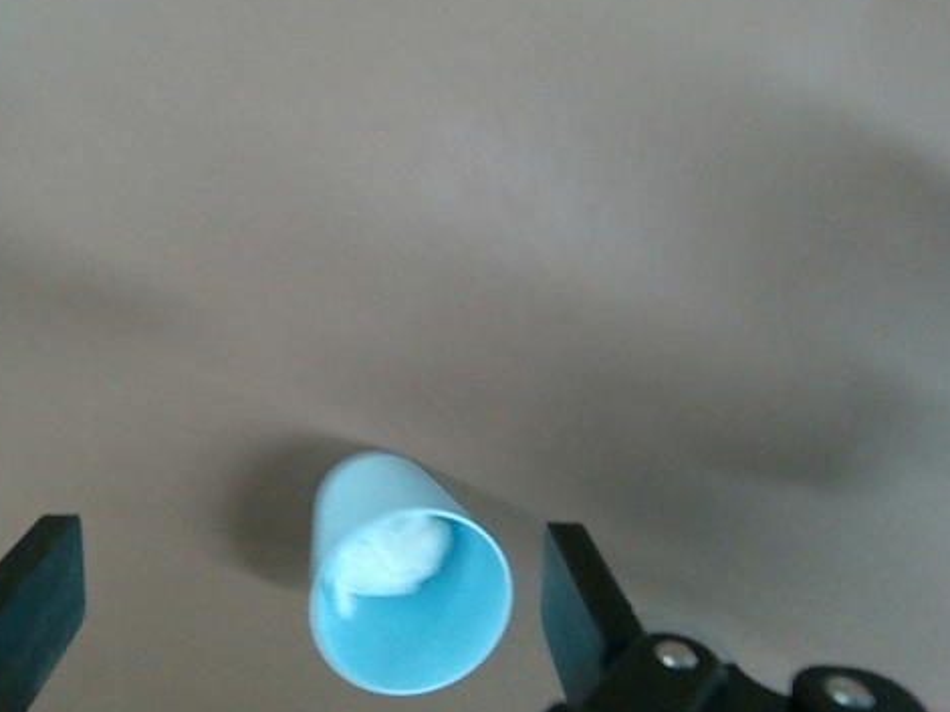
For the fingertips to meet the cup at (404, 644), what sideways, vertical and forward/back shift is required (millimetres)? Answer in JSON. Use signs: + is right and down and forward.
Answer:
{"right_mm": 26, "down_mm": 100, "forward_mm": 137}
